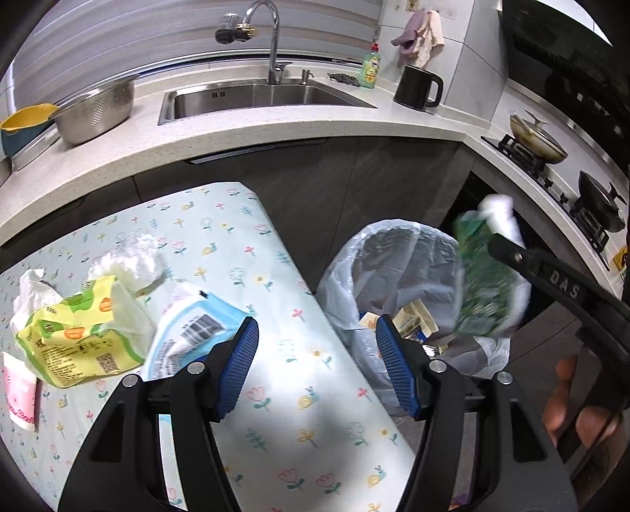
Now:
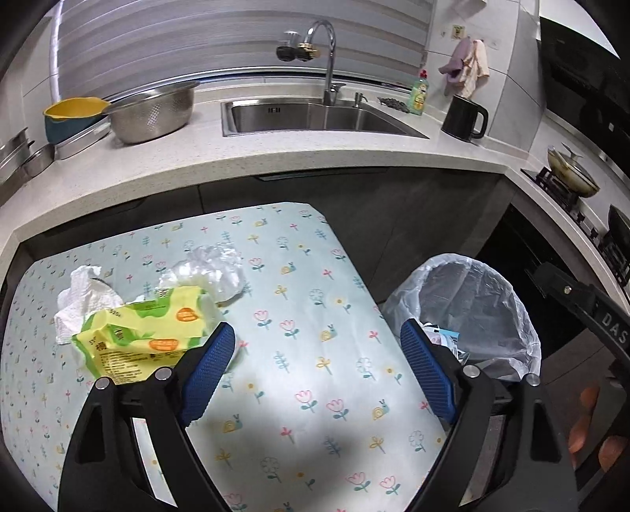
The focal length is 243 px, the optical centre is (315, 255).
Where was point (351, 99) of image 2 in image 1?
[298, 76]
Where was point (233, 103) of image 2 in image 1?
[177, 92]
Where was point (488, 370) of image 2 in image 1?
[449, 348]
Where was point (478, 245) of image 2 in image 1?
[440, 216]
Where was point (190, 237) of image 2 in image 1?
[122, 229]
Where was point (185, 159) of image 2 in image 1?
[119, 152]
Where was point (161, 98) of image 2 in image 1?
[101, 95]
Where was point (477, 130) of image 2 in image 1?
[431, 99]
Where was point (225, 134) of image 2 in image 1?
[160, 123]
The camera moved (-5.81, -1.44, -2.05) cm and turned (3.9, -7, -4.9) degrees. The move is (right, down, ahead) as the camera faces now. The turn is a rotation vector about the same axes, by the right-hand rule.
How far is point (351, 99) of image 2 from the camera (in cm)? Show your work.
In image 1: (298, 76)
Lens distortion: too large to triangulate
Depth by eye ≈ 87.7 cm
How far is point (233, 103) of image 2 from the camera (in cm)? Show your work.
In image 1: (177, 92)
Lens distortion: too large to triangulate
Depth by eye ≈ 69.9 cm
